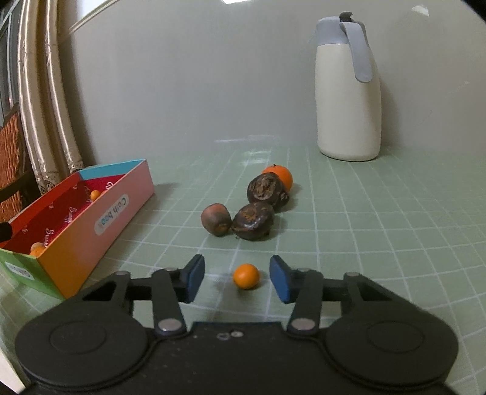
### Which item is narrower across in real life, the small orange fruit at pixel <245, 276> or the brown fruit at pixel <215, 217>?
(A) the brown fruit
(B) the small orange fruit
B

### Left or right: which way does the brown fruit at pixel <215, 217> travel to reach the colourful box at pixel <76, 229> in this shot?
(A) right
(B) left
B

### which way does the small orange fruit at pixel <245, 276> need to move to get to the colourful box at pixel <76, 229>? left or right?
(A) right
(B) left
B

